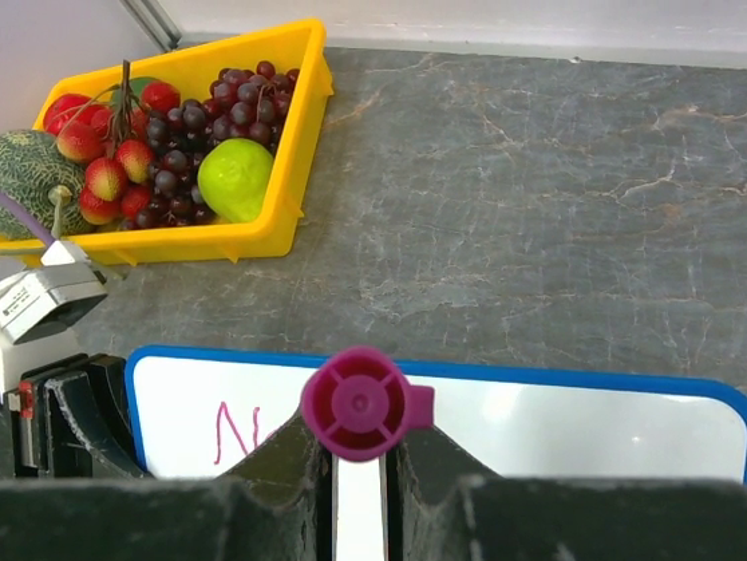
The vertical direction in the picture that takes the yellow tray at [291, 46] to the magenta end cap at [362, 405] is down.
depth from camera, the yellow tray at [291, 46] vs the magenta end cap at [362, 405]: farther
